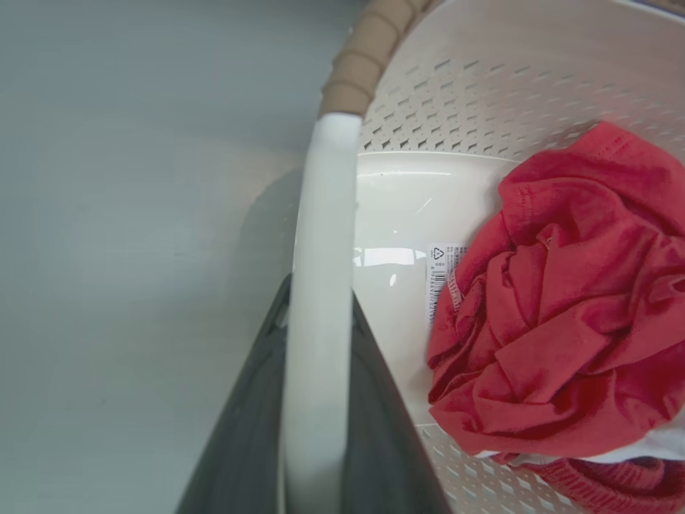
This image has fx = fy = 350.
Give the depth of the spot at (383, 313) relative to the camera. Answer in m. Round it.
0.22 m
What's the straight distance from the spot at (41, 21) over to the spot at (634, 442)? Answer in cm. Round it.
37 cm
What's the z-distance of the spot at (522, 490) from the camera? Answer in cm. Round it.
18 cm
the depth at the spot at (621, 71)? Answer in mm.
150 mm
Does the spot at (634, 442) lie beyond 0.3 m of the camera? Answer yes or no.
No
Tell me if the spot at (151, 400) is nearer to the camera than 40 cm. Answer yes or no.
Yes
